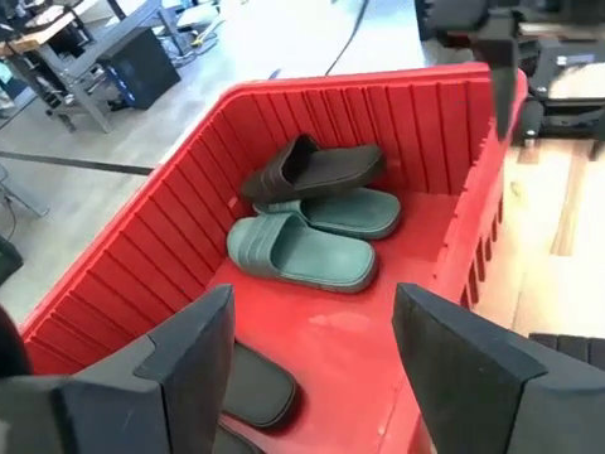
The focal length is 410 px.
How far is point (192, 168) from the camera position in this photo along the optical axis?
2.000ft

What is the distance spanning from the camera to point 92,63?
10.687 feet

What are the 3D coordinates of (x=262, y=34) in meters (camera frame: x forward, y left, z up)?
(3.584, 0.355, 1.694)

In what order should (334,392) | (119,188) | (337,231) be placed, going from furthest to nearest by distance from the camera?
(119,188), (337,231), (334,392)

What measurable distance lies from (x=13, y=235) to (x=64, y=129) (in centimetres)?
140.6

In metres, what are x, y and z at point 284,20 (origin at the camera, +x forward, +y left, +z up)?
(3.624, 0.167, 1.832)

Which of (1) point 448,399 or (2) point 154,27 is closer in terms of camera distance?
(1) point 448,399

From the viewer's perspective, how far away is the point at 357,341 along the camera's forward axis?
0.525 metres

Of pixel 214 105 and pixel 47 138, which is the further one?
pixel 47 138

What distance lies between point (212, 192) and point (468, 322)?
602 millimetres

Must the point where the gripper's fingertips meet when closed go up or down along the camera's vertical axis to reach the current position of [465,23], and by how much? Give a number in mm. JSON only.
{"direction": "up", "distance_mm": 162}

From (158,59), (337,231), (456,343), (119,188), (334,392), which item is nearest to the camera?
(456,343)

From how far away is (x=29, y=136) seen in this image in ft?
12.927

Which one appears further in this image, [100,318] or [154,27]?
[154,27]

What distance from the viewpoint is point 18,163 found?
3.602 metres

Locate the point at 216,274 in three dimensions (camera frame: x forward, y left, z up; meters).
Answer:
(0.680, 0.146, -0.080)

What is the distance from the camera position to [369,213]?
0.620 metres

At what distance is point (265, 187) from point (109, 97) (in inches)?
140.85

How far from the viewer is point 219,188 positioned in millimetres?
665

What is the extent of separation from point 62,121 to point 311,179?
153.32 inches

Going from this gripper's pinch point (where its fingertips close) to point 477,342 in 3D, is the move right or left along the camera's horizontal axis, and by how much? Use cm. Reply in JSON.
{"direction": "right", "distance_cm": 2.7}

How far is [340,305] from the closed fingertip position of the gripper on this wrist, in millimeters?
467

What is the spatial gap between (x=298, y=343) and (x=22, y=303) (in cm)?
234.3

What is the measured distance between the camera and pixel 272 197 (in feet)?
2.088

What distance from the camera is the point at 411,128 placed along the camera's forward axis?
552mm

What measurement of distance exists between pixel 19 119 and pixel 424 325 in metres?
5.523

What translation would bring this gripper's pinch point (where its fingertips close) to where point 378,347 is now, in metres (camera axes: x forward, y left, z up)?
(0.401, -0.090, -0.129)
